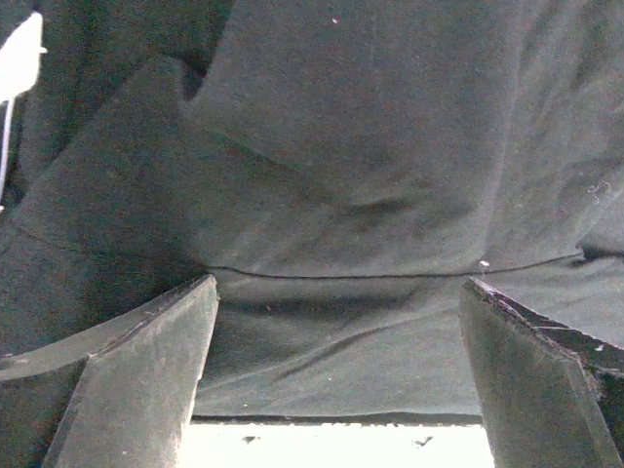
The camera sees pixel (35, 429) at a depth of 0.064 meters.
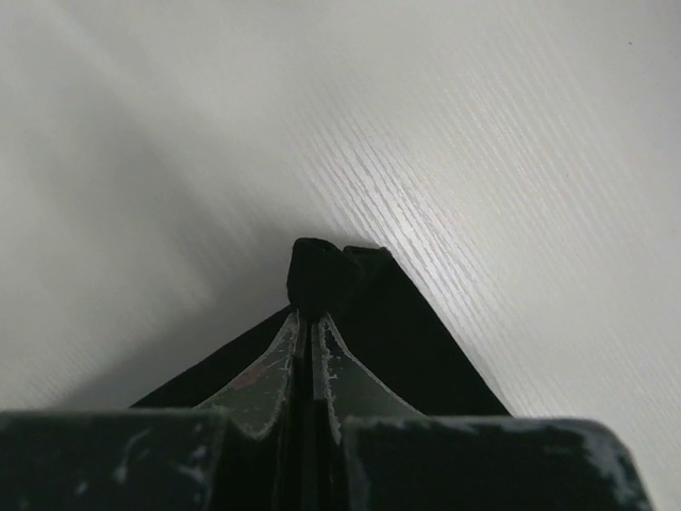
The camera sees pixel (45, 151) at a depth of 0.185 meters.
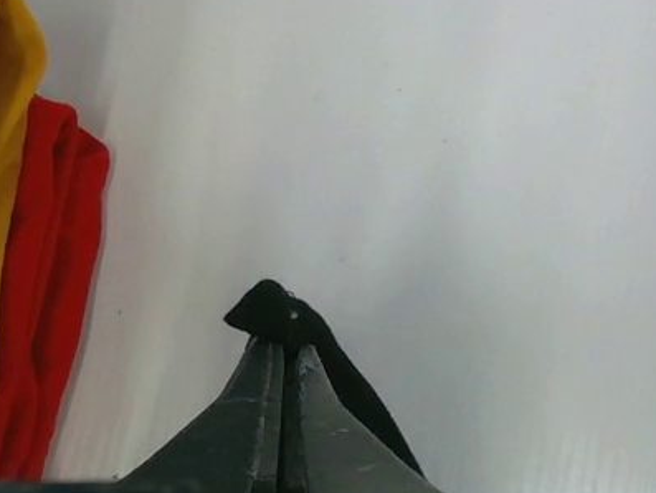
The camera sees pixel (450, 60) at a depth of 0.256 meters.
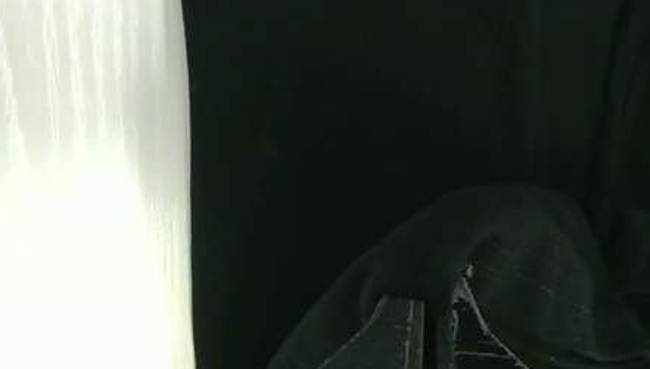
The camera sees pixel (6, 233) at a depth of 0.199 meters.
